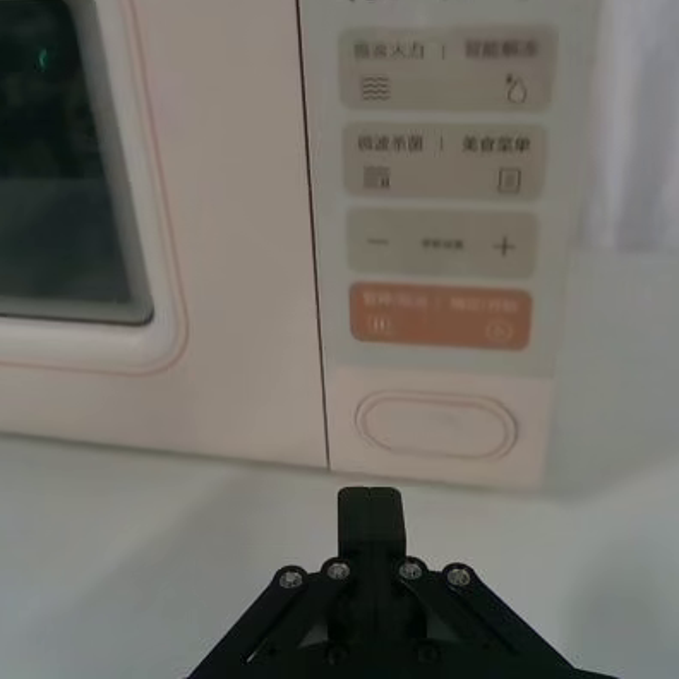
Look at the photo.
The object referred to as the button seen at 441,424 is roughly 6cm long.
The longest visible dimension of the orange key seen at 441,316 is 6cm.
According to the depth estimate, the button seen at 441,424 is 24cm from the camera.
